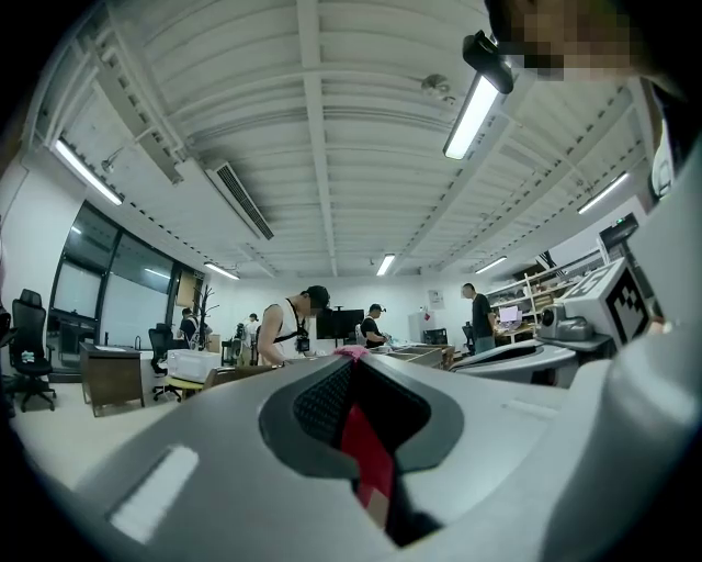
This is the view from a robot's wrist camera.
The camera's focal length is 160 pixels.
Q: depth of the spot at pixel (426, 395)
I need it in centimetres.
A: 5.3 cm
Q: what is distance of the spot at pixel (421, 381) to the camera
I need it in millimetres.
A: 62 mm
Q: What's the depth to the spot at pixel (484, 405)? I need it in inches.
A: 1.7 in
